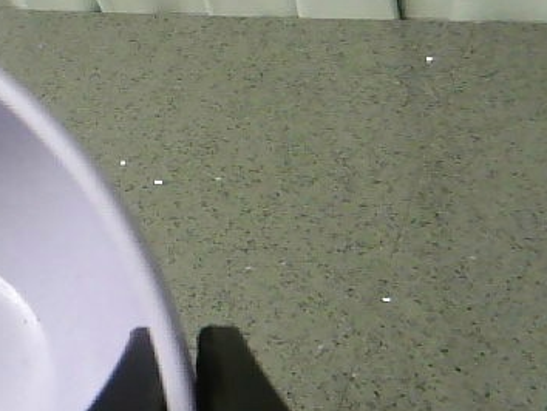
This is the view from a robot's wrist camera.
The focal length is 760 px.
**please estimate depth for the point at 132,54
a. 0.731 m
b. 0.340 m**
a. 0.731 m

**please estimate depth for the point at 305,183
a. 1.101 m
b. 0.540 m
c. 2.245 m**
b. 0.540 m

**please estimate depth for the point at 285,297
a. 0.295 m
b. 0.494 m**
b. 0.494 m

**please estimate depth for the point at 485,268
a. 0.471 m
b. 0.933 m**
a. 0.471 m

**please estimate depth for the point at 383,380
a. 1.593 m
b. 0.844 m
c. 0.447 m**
c. 0.447 m

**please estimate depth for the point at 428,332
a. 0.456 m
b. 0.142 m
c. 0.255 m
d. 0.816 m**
a. 0.456 m

